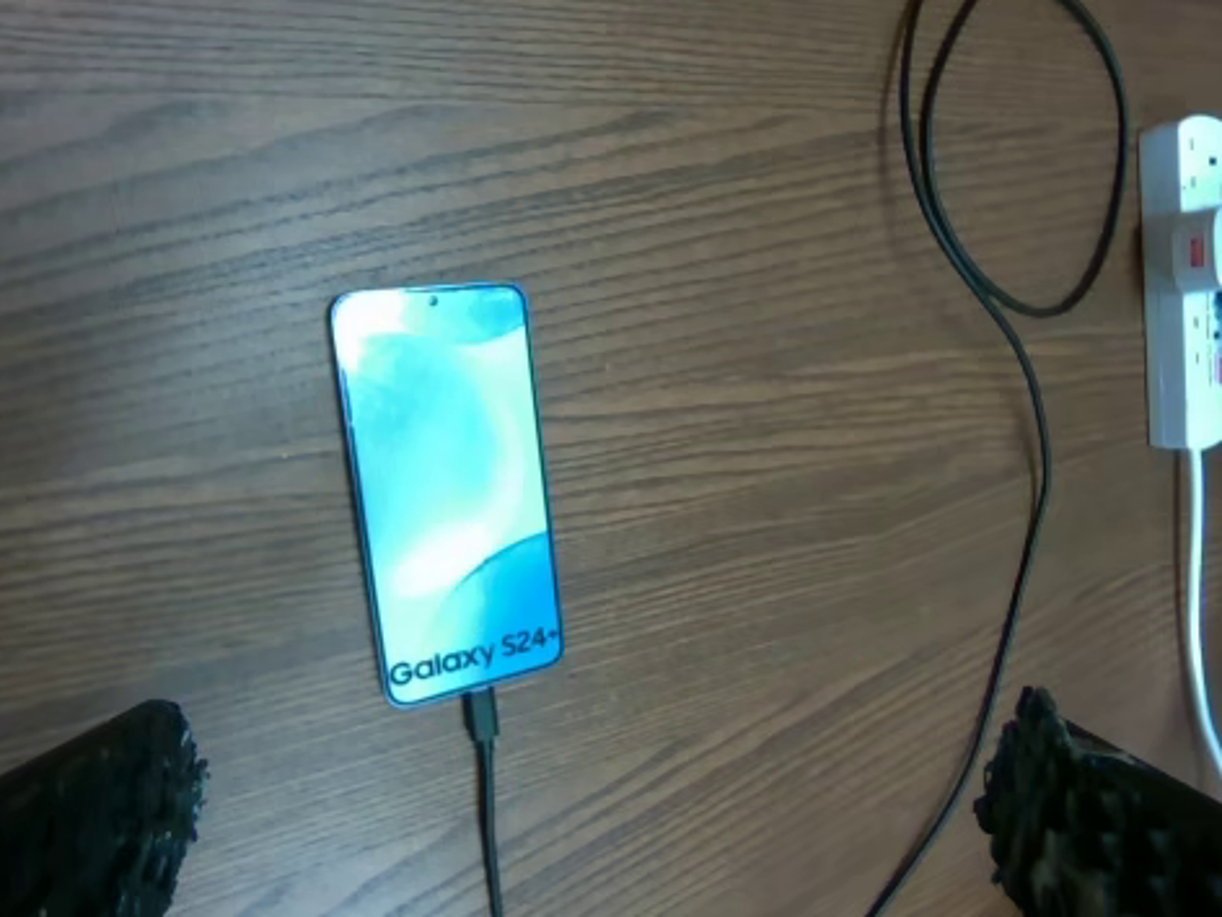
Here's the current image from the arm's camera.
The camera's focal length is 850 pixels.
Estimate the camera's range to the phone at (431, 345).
Approx. 31.6 centimetres
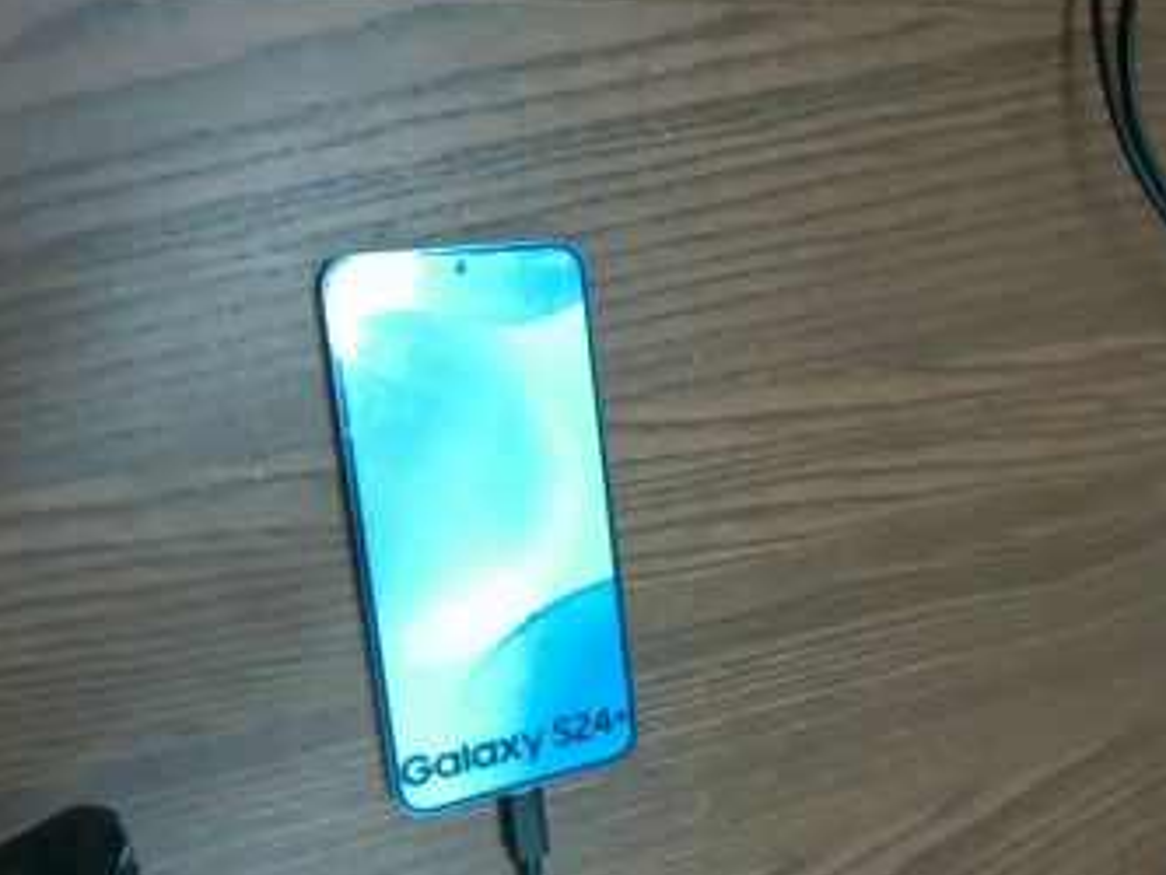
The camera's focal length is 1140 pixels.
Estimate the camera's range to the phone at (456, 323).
Approx. 31.6 centimetres
